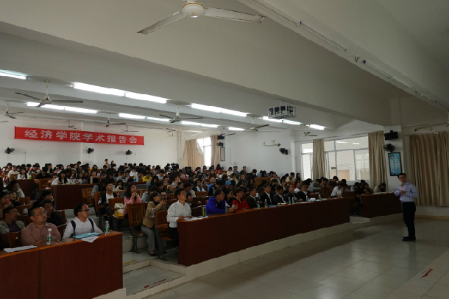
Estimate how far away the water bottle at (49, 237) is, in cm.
376.4
